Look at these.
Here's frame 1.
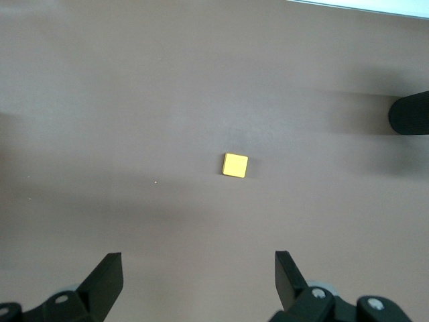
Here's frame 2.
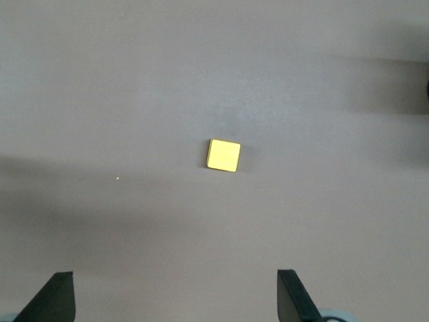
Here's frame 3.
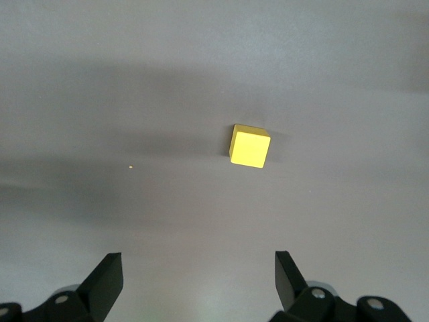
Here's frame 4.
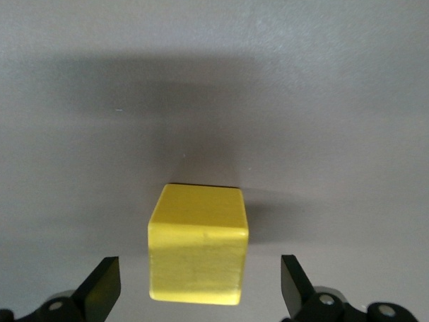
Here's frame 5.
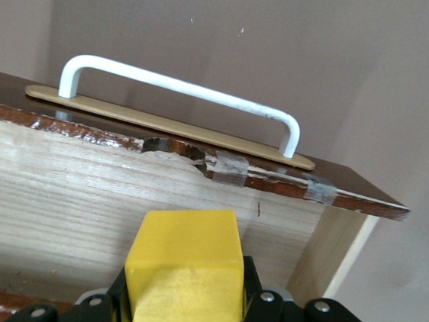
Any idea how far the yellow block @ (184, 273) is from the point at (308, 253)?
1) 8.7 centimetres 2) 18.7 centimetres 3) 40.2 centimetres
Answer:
2
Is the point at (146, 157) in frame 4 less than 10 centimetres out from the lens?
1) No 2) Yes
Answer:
1
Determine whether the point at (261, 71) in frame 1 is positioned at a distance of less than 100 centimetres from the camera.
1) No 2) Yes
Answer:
2
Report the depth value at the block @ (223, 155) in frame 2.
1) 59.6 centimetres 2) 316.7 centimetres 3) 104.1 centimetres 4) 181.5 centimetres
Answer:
1
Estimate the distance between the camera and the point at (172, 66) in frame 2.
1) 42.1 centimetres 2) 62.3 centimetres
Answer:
2
